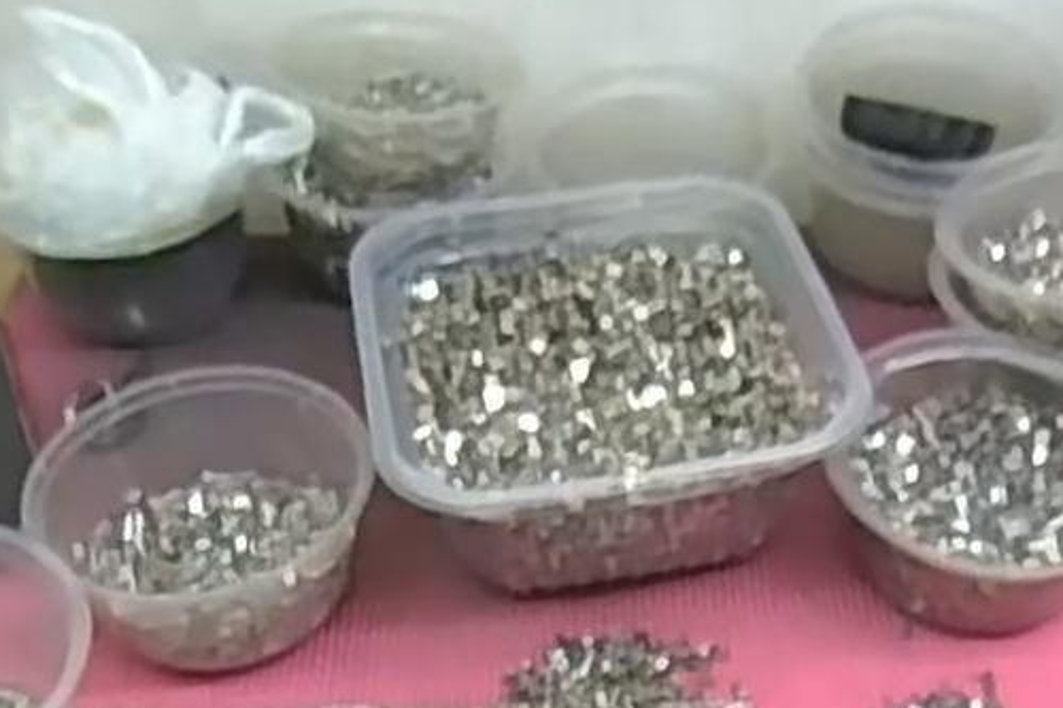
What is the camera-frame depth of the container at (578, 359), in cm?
60.2
